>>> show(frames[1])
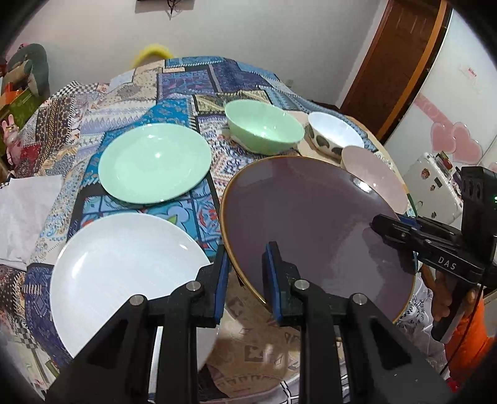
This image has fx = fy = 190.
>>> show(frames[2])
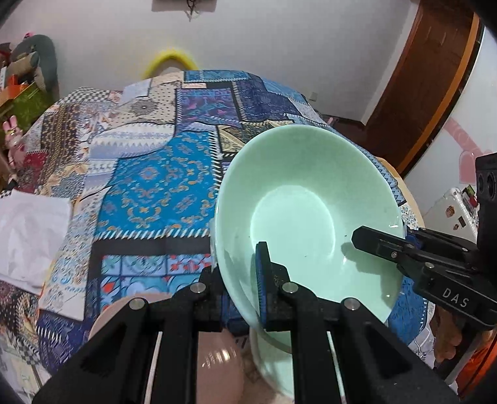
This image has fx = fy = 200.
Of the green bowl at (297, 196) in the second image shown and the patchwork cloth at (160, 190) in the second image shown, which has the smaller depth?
the green bowl
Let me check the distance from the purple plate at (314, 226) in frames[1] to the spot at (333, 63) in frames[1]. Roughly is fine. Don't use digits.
eighty-nine inches
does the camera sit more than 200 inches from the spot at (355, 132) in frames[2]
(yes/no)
no
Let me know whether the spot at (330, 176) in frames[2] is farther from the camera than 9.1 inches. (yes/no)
no
